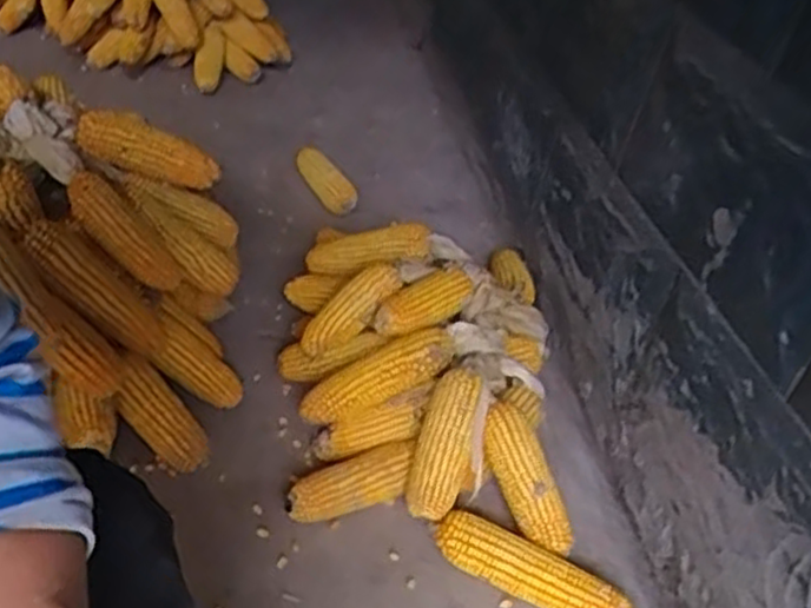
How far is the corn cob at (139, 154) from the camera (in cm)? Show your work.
Opposite edges: (78, 122), (220, 177)
Actual size ~ 17.0 cm
Apparent size = sqrt((220 - 78)**2 + (177 - 122)**2) = 152 px
Focal length ~ 870 px
Depth = focal length * actual size / apparent size = 870 * 17.0 / 152 = 97.3 cm
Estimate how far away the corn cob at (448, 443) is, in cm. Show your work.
Opposite edges: (464, 367), (428, 520)
Actual size ~ 17.1 cm
Apparent size = sqrt((464 - 428)**2 + (520 - 367)**2) = 157 px
Depth = focal length * actual size / apparent size = 870 * 17.1 / 157 = 94.8 cm
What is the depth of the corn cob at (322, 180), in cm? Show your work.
Opposite edges: (298, 150), (351, 210)
Actual size ~ 13.9 cm
Apparent size = sqrt((351 - 298)**2 + (210 - 150)**2) = 80 px
Depth = focal length * actual size / apparent size = 870 * 13.9 / 80 = 151.2 cm
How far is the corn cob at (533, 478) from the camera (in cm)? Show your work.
Opposite edges: (500, 400), (562, 555)
Actual size ~ 18.2 cm
Apparent size = sqrt((562 - 500)**2 + (555 - 400)**2) = 167 px
Depth = focal length * actual size / apparent size = 870 * 18.2 / 167 = 94.8 cm
